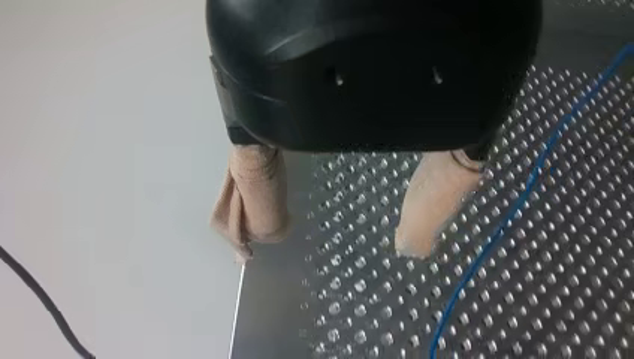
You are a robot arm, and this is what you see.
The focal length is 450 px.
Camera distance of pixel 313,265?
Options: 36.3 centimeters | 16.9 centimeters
36.3 centimeters
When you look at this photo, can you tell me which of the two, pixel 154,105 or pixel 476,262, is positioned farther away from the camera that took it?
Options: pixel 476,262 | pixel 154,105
pixel 154,105
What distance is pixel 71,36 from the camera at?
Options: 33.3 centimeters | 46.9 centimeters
46.9 centimeters
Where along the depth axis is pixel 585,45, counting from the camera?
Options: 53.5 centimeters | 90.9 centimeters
53.5 centimeters
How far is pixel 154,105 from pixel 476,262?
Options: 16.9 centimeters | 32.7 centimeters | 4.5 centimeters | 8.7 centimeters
32.7 centimeters
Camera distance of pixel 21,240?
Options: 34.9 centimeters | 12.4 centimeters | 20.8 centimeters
34.9 centimeters
